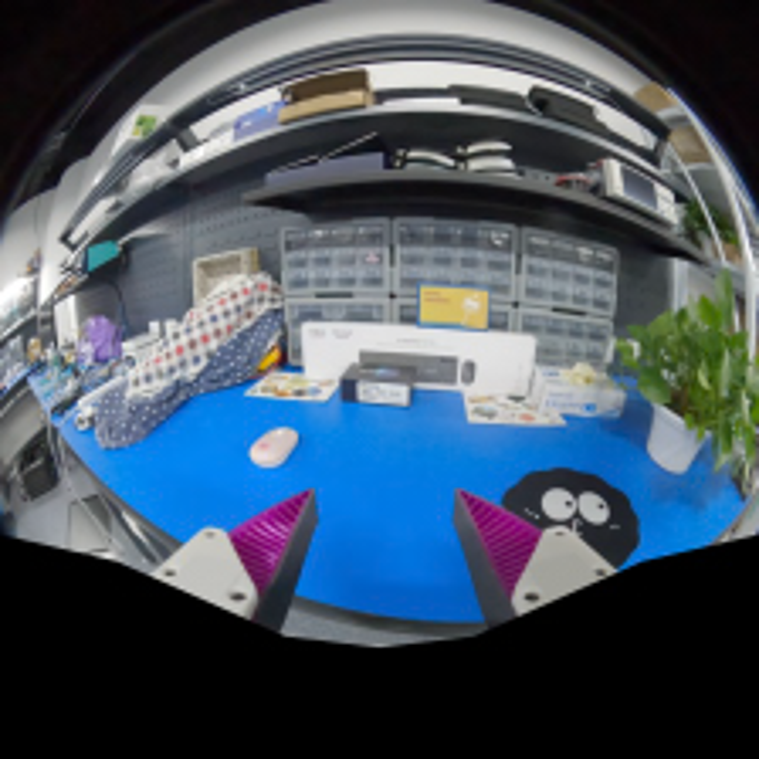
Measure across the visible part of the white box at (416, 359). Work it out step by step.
Actual span ~ 12.9 cm
Edges: (415, 384), (419, 326)
Apparent span = sqrt((419 - 415)**2 + (384 - 326)**2) = 58 px
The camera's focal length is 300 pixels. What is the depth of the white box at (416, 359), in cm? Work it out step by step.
Distance = focal length * actual span / apparent span = 300 * 12.9 / 58 = 66.7 cm
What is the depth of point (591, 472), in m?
0.363
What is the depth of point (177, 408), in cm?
56.9
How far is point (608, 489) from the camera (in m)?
0.314
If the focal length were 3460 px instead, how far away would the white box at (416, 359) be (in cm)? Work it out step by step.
Distance = focal length * actual span / apparent span = 3460 * 12.9 / 58 = 769.6 cm
